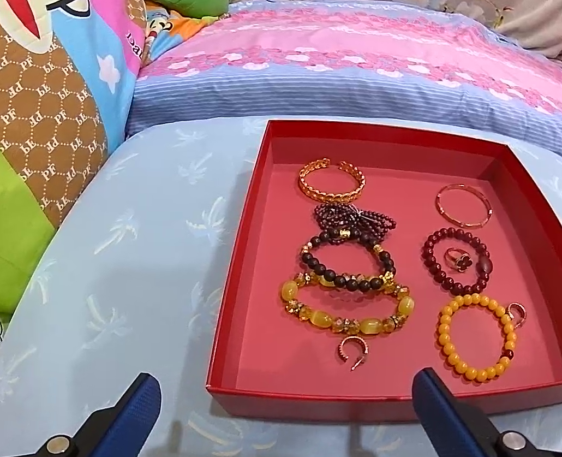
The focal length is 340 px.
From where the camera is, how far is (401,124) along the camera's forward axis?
0.402m

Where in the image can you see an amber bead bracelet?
(346, 308)

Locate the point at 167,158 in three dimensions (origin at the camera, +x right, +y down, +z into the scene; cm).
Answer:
(-12.7, -8.1, 36.0)

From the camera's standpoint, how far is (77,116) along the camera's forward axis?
31.8cm

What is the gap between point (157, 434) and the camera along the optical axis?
15.6 cm

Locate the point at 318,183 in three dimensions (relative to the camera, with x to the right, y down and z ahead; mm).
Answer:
(34, -42, 305)

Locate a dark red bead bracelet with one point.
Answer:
[456, 262]

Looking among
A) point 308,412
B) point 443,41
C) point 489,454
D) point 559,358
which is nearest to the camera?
point 489,454

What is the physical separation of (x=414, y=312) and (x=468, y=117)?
0.359 m

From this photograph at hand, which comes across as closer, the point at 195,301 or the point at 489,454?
the point at 489,454

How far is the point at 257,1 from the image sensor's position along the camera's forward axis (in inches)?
37.78

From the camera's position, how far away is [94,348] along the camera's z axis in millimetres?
196

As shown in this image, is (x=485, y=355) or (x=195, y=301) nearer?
(x=485, y=355)

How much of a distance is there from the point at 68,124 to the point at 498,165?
0.456 m

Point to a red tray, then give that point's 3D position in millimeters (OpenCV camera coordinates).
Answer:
(398, 407), at (54, 80, 131)

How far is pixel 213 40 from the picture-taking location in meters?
0.615

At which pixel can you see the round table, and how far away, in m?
(131,262), 0.250 m

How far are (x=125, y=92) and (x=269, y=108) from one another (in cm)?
21.3

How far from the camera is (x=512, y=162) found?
26.6 cm

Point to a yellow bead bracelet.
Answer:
[476, 338]

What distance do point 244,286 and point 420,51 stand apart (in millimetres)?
619

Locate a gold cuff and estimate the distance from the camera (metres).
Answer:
[331, 180], 0.307 metres

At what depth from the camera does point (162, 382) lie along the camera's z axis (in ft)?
0.589
